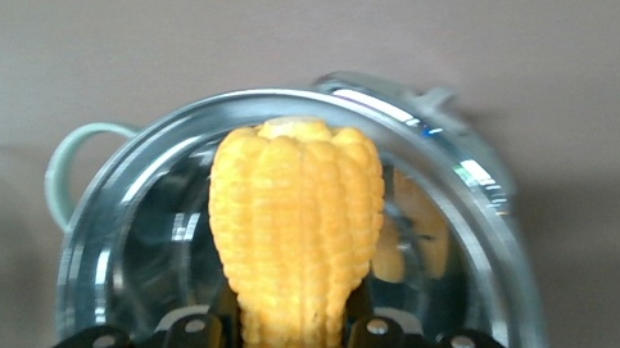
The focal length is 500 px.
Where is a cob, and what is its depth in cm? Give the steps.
Position in the image: (295, 242)
Edge pixels: (222, 265), (370, 265)
Size in pixels = 370 - 222 = 148 px
Actual size ≈ 3.9 cm
Depth = focal length * actual size / size in pixels = 500 * 3.9 / 148 = 13.2 cm
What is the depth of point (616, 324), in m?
0.32
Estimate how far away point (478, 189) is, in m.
0.21
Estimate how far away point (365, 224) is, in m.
0.13
